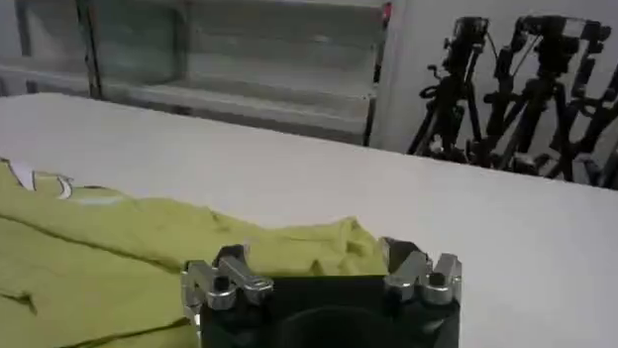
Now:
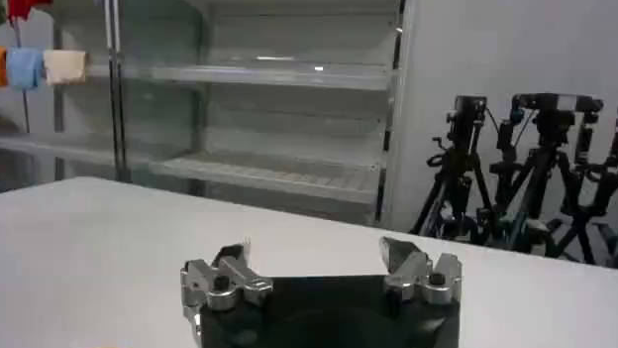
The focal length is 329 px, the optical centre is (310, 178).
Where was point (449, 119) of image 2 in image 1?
[446, 45]
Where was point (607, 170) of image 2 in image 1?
[602, 104]
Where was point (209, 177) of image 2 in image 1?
[194, 104]
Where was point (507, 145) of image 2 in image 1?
[505, 74]
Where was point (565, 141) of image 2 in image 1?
[565, 71]
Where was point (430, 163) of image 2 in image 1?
[423, 94]
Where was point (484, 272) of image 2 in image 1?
[469, 188]
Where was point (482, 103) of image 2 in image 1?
[484, 24]
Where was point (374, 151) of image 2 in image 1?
[365, 81]
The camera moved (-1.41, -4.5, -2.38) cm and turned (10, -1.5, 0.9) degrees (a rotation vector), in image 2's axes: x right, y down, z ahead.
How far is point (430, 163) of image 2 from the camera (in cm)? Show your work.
Match in image 1: (423, 94)
Lens distortion: small
Corrected for the turn = (423, 94) rotated by (-10, 1.5, -0.9) degrees = (428, 151)
Disparity in y = 151 - 163 = -12 px
Pixels from centre = 151 - 178 = -27 px
Depth = (focal length · move down - pixels from centre · move ahead) / disparity = (329 · (-4.5) - (-27) · (-2.38)) / (-12) = (-1480.5 - 64.26) / (-12) = -1544.76 / (-12) = 128.7 cm
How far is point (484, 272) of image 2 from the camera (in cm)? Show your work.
Match in image 1: (469, 188)
Lens distortion: small
Corrected for the turn = (469, 188) rotated by (-10, 1.5, -0.9) degrees = (484, 244)
Disparity in y = 244 - 272 = -28 px
Pixels from centre = 244 - 178 = 66 px
Depth = (focal length · move down - pixels from centre · move ahead) / disparity = (329 · (-4.5) - 66 · (-2.38)) / (-28) = (-1480.5 - (-157.08)) / (-28) = -1323.42 / (-28) = 47.3 cm
